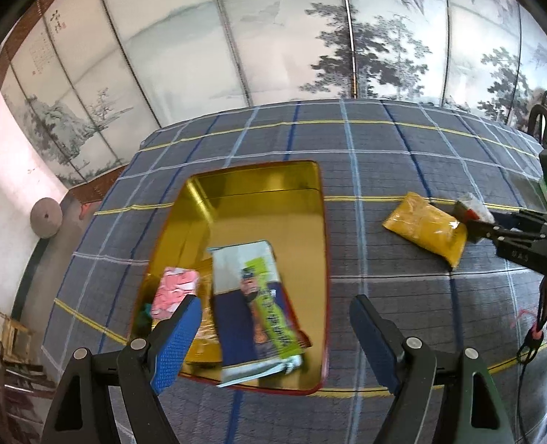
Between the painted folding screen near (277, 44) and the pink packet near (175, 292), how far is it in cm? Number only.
96.5
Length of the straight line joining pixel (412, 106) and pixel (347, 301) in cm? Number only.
50.2
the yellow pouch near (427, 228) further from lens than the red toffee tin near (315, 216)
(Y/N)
N
